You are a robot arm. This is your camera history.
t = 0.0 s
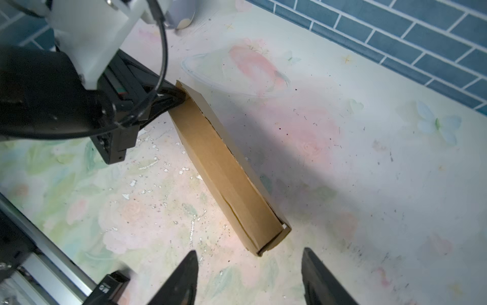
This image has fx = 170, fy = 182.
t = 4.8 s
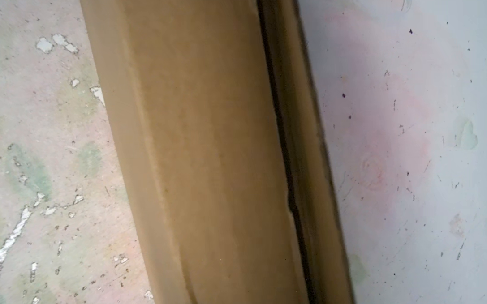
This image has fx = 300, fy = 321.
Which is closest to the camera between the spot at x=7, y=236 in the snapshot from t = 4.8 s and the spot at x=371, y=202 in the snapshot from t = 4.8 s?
The spot at x=7, y=236 in the snapshot from t = 4.8 s.
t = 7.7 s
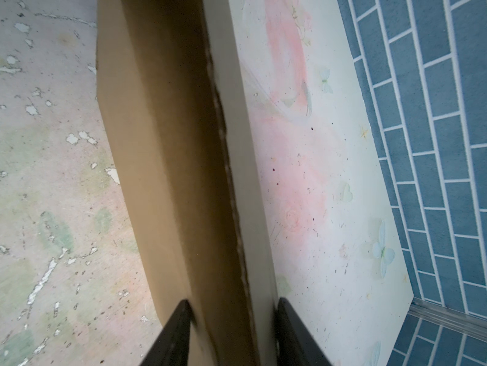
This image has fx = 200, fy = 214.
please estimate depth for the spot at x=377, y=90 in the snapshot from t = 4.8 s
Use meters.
0.294 metres.
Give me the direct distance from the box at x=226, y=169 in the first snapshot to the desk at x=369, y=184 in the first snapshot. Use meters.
0.313 metres.
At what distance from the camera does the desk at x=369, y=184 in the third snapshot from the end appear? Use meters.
0.349 metres.
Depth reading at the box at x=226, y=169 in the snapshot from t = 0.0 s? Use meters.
0.197 metres.
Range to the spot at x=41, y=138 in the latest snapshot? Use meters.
0.152 metres.
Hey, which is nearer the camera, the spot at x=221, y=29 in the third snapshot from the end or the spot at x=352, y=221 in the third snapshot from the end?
The spot at x=352, y=221 in the third snapshot from the end.
